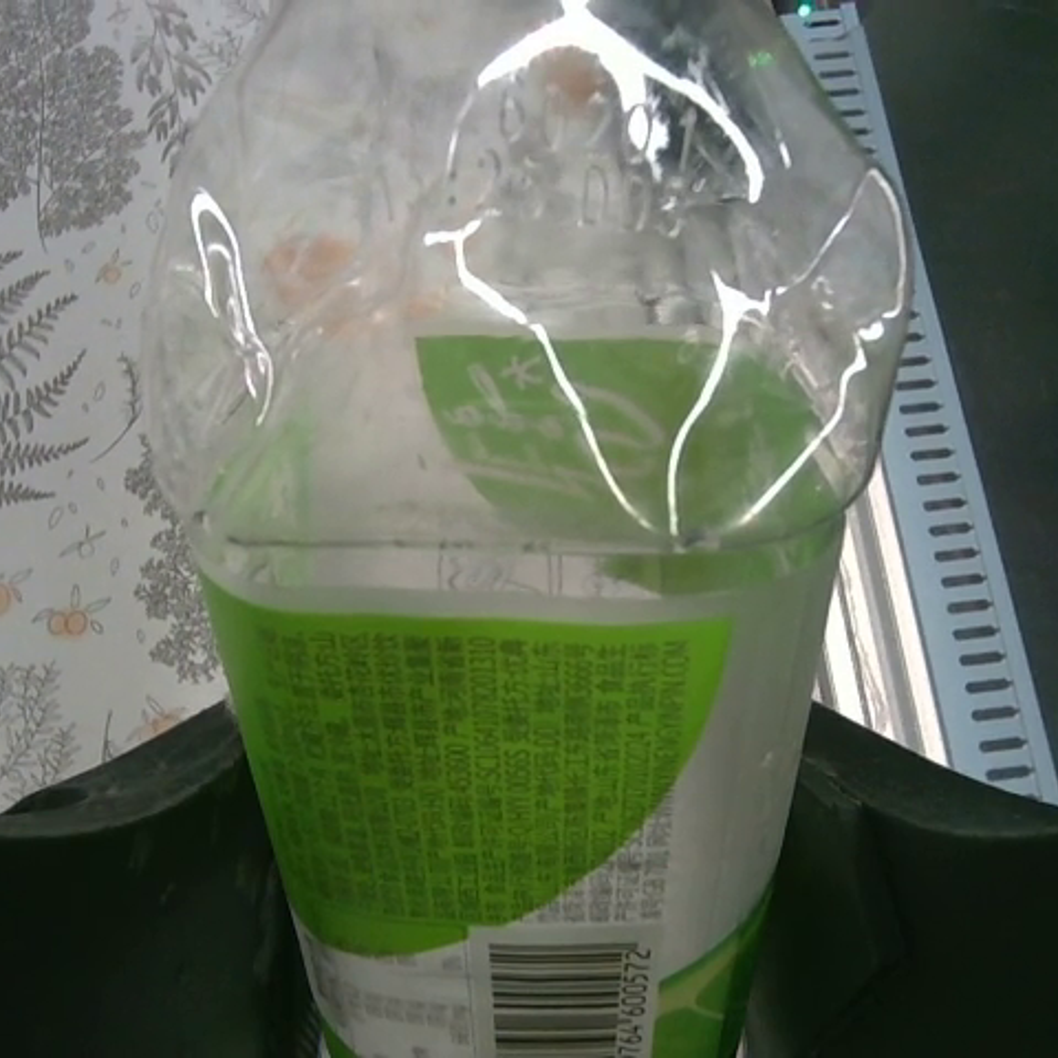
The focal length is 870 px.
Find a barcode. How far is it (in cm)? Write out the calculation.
Position in the image: (565, 1001)
Edge pixels: (493, 1001), (649, 999)
Apparent size = sqrt((649 - 493)**2 + (1001 - 999)**2) = 156 px
True size ~ 1.4 cm
Depth = focal length * true size / apparent size = 870 * 1.4 / 156 = 7.8 cm
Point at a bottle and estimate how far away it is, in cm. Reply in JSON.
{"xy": [477, 682], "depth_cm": 6.1}
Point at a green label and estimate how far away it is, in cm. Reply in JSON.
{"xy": [448, 765], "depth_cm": 6.5}
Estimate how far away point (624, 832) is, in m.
0.068
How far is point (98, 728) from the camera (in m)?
0.348
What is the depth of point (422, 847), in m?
0.070
